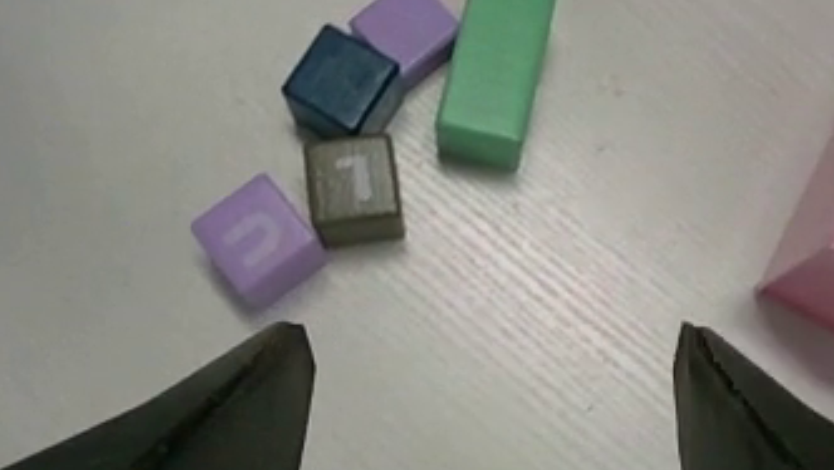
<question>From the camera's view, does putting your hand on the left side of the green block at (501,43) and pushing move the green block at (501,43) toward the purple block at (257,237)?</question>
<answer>no</answer>
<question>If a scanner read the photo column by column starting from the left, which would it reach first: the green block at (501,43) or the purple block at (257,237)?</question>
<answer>the purple block</answer>
